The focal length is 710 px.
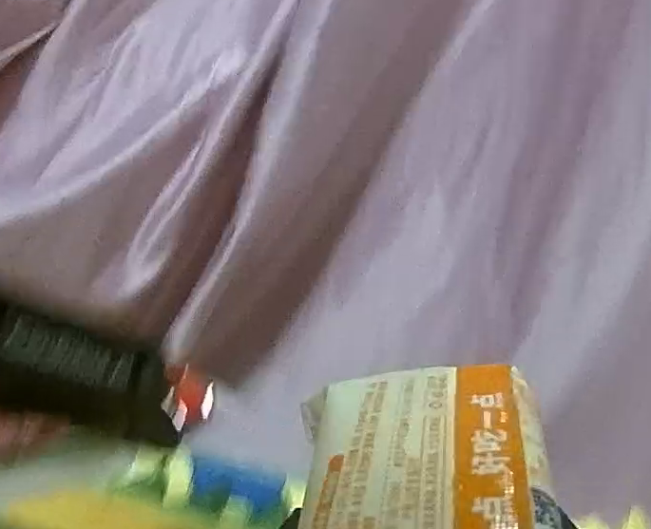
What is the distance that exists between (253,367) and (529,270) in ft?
0.77

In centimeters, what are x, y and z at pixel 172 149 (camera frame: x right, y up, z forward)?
(-11.0, 8.3, 49.1)

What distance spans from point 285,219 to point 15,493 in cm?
26.8

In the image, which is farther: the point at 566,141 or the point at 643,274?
the point at 566,141

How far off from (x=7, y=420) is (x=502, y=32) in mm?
548

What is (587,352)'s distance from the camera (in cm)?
47.9

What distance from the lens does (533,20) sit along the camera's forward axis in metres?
0.56

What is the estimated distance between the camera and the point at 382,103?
0.57 m

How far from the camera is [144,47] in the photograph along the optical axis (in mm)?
563

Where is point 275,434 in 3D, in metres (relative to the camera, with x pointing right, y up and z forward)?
(-0.042, -0.135, 0.553)

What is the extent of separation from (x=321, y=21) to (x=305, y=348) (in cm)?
25.7

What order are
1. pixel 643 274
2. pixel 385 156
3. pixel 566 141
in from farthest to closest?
pixel 385 156 > pixel 566 141 > pixel 643 274

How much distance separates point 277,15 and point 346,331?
10.03 inches

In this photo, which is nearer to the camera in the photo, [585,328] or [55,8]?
[585,328]

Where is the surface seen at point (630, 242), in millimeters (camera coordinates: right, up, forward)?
(215, 19, 468)

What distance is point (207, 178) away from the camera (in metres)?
0.49

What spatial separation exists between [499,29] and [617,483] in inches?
15.50

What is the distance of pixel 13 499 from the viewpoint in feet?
1.19

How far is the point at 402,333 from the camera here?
547 millimetres

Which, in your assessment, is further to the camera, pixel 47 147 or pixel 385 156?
pixel 385 156

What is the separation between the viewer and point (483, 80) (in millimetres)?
576

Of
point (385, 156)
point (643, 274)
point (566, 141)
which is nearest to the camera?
point (643, 274)

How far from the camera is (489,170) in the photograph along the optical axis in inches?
21.87
